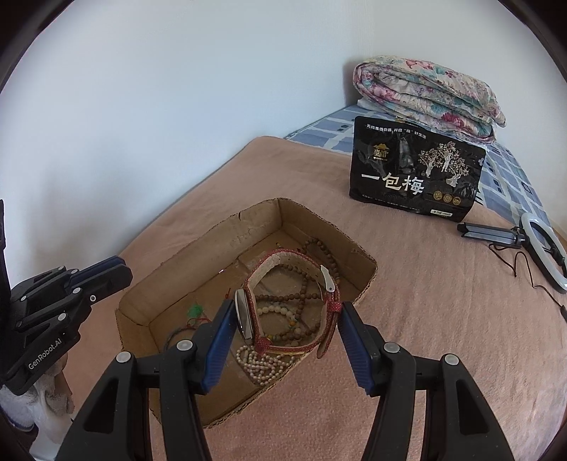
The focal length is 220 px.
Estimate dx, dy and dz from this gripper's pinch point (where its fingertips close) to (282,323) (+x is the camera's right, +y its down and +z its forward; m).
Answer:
(-0.003, 0.049, 0.101)

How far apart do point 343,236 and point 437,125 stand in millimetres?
937

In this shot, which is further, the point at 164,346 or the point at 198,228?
the point at 198,228

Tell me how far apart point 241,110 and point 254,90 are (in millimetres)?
73

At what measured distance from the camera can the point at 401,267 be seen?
270 mm

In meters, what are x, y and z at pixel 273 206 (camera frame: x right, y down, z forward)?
(-0.016, -0.053, 0.289)

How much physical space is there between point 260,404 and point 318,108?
88.8cm

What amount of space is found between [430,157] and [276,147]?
0.36m

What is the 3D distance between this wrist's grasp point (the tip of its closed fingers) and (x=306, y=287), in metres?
0.13

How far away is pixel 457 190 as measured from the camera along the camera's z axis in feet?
0.90

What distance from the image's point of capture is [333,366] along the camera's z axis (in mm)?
199

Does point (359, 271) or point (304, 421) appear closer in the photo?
point (304, 421)

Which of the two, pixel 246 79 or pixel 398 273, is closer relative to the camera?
pixel 398 273

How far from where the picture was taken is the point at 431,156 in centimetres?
26.5

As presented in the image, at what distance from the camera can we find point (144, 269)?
0.30 m

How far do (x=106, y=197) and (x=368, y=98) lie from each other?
41.36 inches

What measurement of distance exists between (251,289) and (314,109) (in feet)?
2.64

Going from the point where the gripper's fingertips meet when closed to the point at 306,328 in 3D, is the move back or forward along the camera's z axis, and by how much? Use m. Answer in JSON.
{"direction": "forward", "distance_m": 0.094}

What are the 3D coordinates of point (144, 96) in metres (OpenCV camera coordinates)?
(-0.246, -0.262, 0.255)

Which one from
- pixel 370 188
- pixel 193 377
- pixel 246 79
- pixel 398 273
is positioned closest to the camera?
pixel 193 377

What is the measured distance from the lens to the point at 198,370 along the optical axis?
6.5 cm

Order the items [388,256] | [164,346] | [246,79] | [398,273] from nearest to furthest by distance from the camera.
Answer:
[164,346], [398,273], [388,256], [246,79]

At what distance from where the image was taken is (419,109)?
2.234 feet

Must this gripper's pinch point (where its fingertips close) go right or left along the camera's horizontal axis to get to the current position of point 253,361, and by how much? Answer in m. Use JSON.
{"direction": "left", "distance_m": 0.033}

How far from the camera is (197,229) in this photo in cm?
34.8

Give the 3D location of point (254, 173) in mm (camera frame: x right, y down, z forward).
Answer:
(-64, -154, 444)

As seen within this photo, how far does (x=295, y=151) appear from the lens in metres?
0.49
